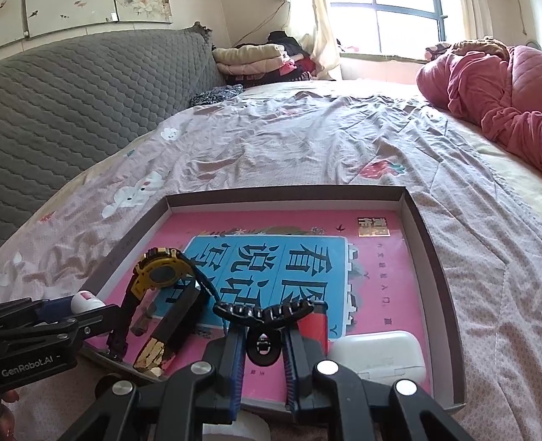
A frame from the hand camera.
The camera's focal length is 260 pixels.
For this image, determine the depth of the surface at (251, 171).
42.4 centimeters
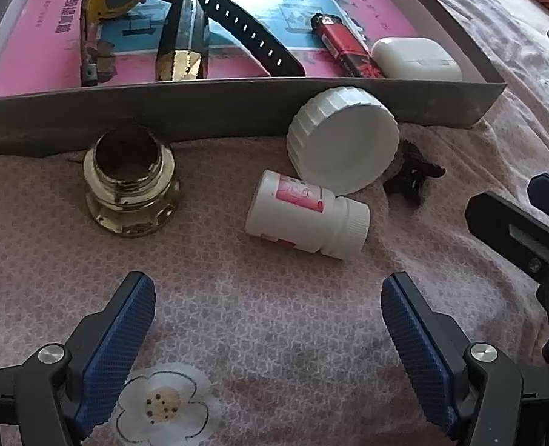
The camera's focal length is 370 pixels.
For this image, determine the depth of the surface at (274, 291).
14.1 centimeters
